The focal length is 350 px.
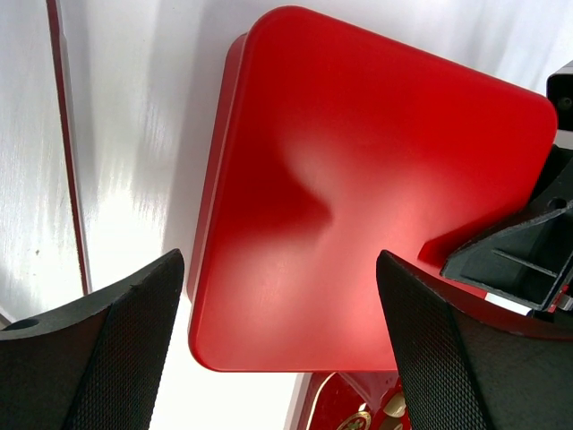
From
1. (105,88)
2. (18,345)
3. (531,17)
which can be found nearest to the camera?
(18,345)

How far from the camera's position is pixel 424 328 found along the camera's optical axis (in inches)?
3.94

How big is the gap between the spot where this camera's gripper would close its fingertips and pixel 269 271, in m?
0.03

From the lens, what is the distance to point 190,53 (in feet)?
0.61

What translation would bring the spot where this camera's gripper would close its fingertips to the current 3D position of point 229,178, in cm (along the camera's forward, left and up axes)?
(0.7, 2.2, 3.5)

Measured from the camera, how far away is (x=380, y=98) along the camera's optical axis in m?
0.16

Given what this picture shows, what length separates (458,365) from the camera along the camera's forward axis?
3.20 inches

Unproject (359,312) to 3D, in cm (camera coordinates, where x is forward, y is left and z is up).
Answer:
(20.1, -4.1, -5.5)

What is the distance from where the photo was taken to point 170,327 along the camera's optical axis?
0.13 meters

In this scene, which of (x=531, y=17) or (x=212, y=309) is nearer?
(x=212, y=309)

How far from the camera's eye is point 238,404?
0.948ft

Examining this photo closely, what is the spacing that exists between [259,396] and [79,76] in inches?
10.51

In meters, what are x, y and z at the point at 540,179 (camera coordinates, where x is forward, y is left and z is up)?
(0.213, -0.155, 0.023)

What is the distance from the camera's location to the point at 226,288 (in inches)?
6.83

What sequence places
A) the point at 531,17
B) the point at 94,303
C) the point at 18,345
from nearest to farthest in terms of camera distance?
the point at 18,345
the point at 94,303
the point at 531,17

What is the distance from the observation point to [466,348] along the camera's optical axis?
78mm

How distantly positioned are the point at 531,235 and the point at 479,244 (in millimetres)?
42

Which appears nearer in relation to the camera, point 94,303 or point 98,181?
point 94,303

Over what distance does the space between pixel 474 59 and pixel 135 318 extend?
319 mm

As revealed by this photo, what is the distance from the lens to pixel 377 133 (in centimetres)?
16.7

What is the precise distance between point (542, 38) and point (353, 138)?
0.957ft

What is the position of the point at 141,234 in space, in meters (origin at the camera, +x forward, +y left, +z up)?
(0.205, 0.085, -0.010)

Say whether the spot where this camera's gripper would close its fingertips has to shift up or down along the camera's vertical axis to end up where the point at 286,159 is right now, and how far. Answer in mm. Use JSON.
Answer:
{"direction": "up", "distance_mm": 44}

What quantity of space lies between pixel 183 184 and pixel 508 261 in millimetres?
201

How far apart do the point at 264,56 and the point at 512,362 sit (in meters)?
0.13

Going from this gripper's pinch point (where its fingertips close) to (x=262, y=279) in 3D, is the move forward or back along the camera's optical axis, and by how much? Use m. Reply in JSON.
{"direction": "forward", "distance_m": 0.027}

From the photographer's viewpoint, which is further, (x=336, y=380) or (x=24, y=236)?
(x=336, y=380)
